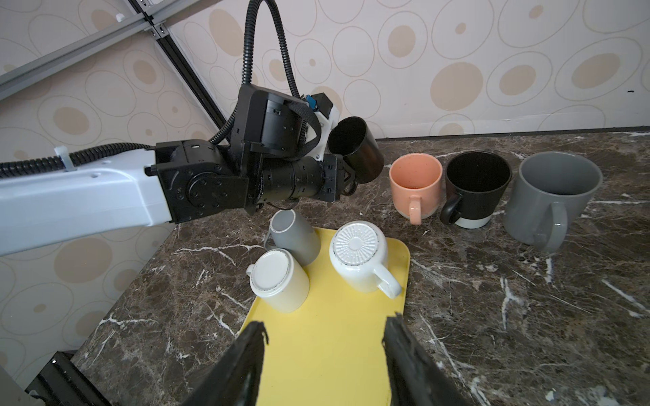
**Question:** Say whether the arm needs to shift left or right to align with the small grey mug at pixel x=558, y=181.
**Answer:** right

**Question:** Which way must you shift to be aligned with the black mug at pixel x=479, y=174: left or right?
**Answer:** right

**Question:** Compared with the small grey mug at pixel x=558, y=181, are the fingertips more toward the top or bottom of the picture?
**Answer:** bottom

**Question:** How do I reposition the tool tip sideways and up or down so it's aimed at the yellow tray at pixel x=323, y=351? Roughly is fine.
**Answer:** right by 0 cm; down by 27 cm

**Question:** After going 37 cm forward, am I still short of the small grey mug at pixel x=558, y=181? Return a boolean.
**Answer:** false

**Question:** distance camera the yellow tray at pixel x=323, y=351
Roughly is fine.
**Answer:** ~36 cm

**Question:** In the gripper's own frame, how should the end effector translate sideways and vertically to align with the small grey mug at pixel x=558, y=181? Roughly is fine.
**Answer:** right by 34 cm; down by 4 cm

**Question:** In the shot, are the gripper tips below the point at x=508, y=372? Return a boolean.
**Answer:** false

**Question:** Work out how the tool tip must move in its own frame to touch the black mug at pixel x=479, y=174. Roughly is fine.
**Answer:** right by 27 cm; down by 5 cm; forward by 31 cm

